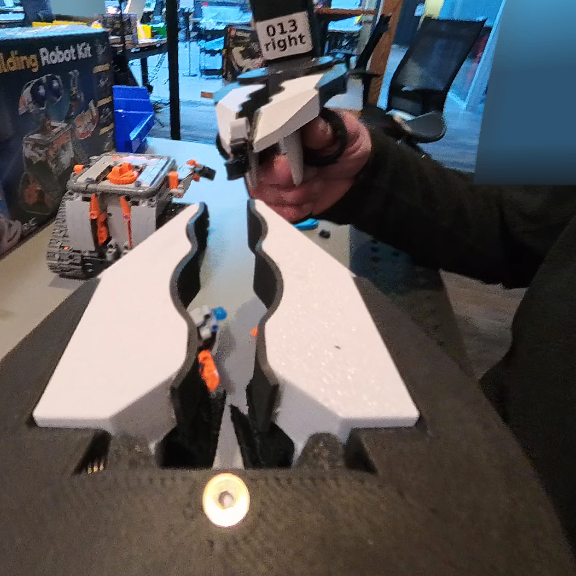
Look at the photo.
The camera's distance to the spot at [517, 267] comes out to 17.8 inches.
In this image, the depth of the spot at [398, 263] is roughly 18.1 inches.
Along the camera's viewing axis, the tracked model at pixel [117, 212] is 13.3 inches out.
With the spot at [55, 344] set to zero depth, the spot at [557, 267] sits at 9.9 inches.
